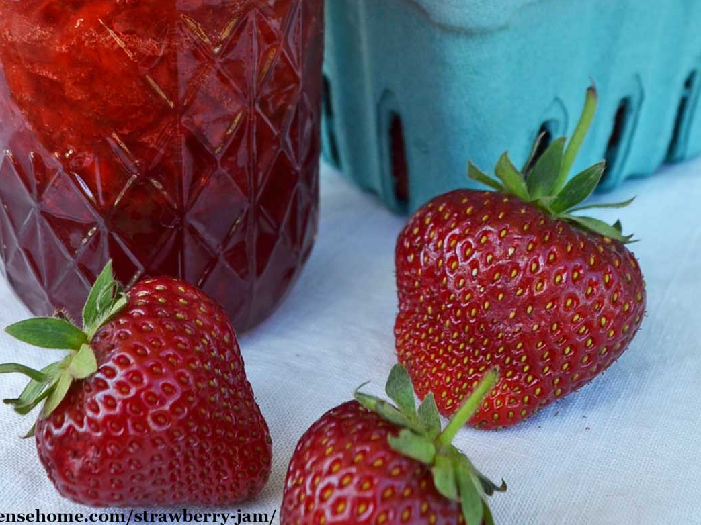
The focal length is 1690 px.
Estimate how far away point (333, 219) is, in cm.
39.6
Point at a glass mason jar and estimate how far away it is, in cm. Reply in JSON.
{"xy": [141, 13], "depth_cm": 30.1}
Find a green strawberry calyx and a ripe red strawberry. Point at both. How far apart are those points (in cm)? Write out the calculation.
Green strawberry calyx: at (60, 338), depth: about 28.3 cm
Ripe red strawberry: at (516, 287), depth: about 30.5 cm
Gap in the image plane: about 8.0 cm
Depth gap = 30.5 - 28.3 = 2.2 cm
Straight-line distance = sqrt(gap in the image plane^2 + depth gap^2) = sqrt(8.0^2 + 2.2^2) = 8.3 cm
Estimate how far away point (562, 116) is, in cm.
37.9
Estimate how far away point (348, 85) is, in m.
0.395
